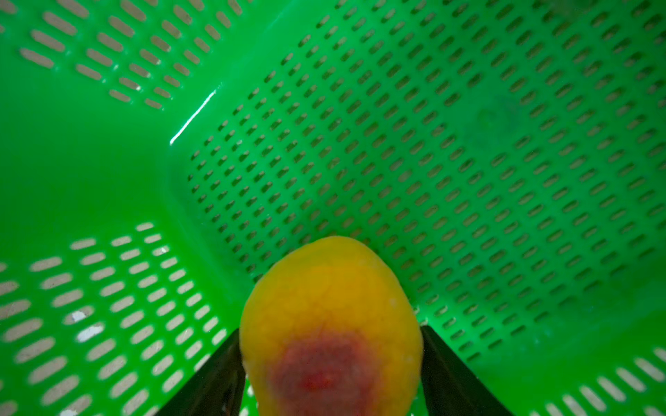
[INFO] offset from gripper axis to the basket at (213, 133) (centimeters; positive means left and up): (+6.6, +6.5)
[INFO] the basket offset from the fingertips along pointing direction (centimeters): 6.8
